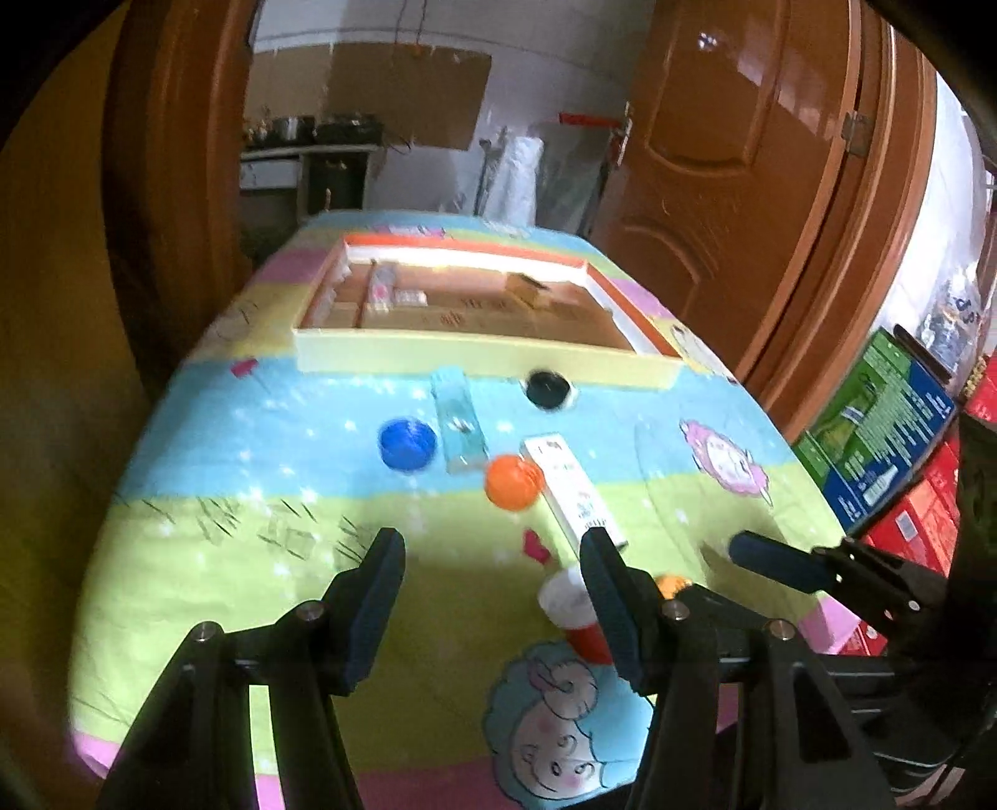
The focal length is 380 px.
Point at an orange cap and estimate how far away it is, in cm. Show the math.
Location: (514, 482)
Endpoints: (486, 472), (539, 493)
Apparent size = √((539 − 486)² + (493 − 472)²) = 57 px
Actual size ≈ 2.9 cm
Distance = focal length × actual size / apparent size = 380 × 2.9 / 57 = 19.3 cm
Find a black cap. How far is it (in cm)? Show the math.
Location: (548, 389)
Endpoints: (527, 380), (565, 399)
Apparent size = √((565 − 527)² + (399 − 380)²) = 42 px
Actual size ≈ 2.9 cm
Distance = focal length × actual size / apparent size = 380 × 2.9 / 42 = 26.2 cm
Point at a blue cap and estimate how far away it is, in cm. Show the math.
Location: (406, 442)
Endpoints: (379, 444), (436, 444)
Apparent size = 436 − 379 = 57 px
Actual size ≈ 3.0 cm
Distance = focal length × actual size / apparent size = 380 × 3.0 / 57 = 20.0 cm
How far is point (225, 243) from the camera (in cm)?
25.5
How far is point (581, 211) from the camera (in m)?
1.408
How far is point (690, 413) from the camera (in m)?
0.294
